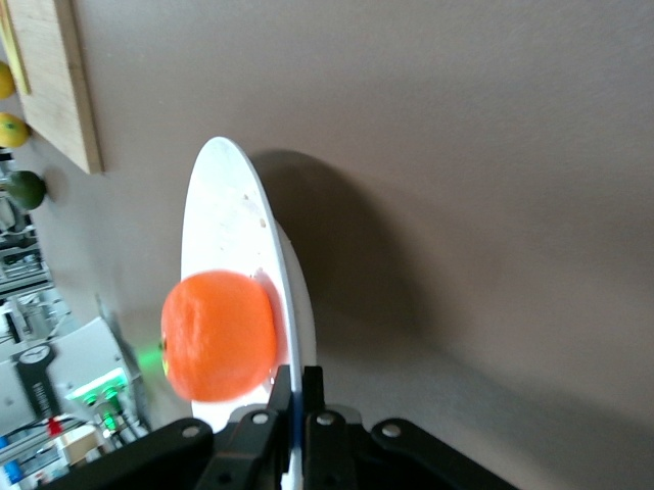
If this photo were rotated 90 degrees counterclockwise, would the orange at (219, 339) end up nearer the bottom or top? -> bottom
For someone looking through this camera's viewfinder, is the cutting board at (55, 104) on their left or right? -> left
